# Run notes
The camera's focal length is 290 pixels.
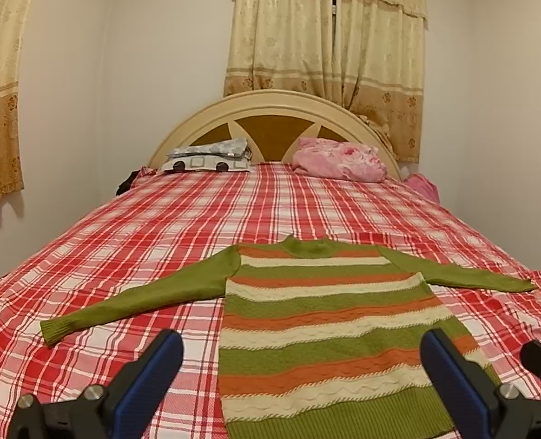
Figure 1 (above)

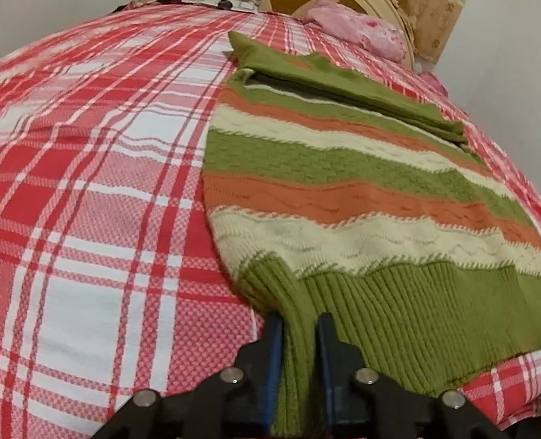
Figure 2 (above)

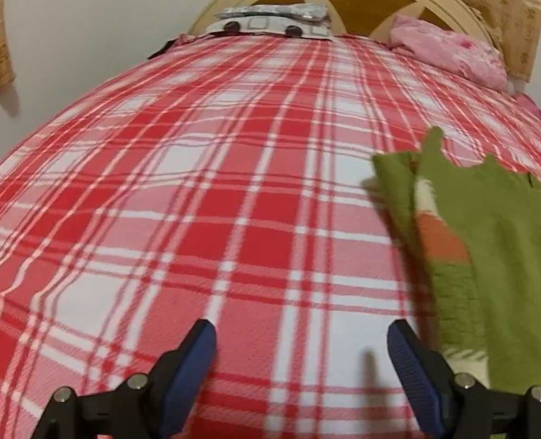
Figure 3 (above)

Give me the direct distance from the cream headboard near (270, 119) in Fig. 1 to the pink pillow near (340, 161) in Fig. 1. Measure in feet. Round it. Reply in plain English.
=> ~2 ft
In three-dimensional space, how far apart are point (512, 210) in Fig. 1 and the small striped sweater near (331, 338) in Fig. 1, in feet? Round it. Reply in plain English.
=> They're about 6 ft apart.
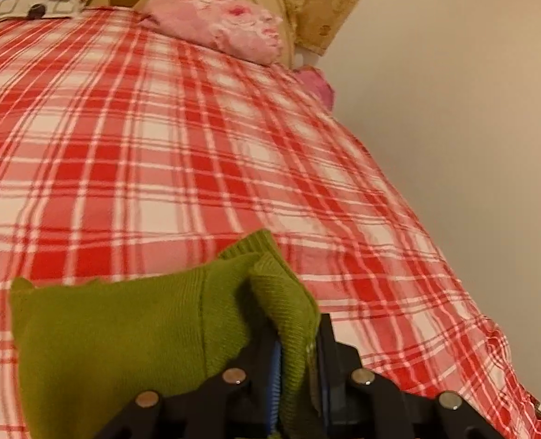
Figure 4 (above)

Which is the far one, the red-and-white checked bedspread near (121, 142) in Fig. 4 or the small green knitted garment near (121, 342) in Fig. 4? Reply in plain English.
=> The red-and-white checked bedspread is deeper.
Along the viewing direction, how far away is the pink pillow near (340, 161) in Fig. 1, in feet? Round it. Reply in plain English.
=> 5 ft from the camera.
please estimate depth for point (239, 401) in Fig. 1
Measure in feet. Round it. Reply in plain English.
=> Looks like 1 ft.
